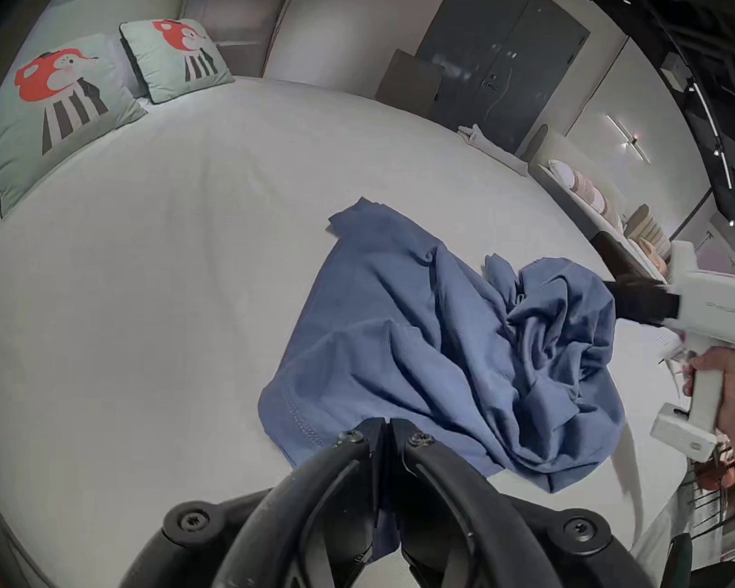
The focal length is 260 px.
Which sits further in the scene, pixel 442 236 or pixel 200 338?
pixel 442 236

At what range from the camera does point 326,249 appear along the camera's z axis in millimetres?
234

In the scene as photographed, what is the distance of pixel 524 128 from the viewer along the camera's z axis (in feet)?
7.082

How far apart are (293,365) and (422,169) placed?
44.7 cm

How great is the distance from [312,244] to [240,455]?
179mm

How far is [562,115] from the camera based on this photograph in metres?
1.905

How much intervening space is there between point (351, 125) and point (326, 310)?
1.798ft

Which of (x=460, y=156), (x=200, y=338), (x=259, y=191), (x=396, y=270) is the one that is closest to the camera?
(x=200, y=338)

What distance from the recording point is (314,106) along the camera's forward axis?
0.606 metres

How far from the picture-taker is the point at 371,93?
2.057 meters

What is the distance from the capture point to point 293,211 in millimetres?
258

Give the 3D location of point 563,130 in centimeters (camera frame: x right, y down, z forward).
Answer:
(217.4, -195.7, 203.9)

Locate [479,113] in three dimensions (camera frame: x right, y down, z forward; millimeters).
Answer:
(1108, -1923, 2153)

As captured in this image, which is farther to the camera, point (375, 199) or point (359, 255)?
point (375, 199)

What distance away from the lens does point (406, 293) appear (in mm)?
214

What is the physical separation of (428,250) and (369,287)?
7.8 centimetres

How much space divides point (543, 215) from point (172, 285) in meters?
0.811

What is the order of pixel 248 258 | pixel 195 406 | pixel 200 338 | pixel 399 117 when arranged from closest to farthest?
pixel 195 406 → pixel 200 338 → pixel 248 258 → pixel 399 117

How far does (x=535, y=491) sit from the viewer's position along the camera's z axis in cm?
13.3

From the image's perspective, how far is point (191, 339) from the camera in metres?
0.148

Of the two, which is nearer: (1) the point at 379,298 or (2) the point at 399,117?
(1) the point at 379,298

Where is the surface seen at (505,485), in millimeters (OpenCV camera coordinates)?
(96, 137, 134)

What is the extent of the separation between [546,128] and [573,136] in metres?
0.465
